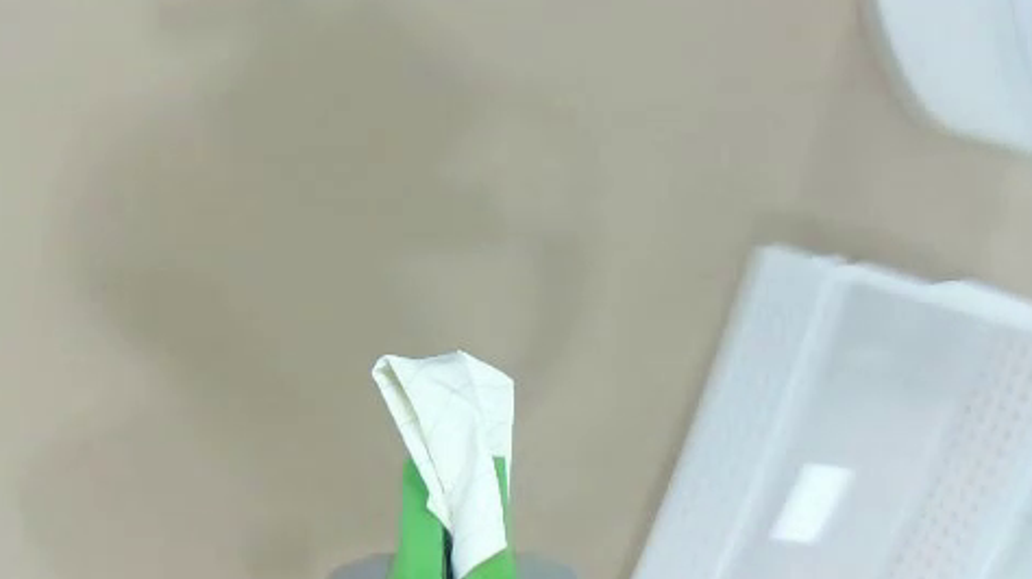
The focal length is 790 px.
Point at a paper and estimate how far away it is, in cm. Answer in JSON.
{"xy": [451, 403], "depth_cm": 12.9}
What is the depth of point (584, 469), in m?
0.376
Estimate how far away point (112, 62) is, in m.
0.277
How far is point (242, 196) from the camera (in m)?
0.304
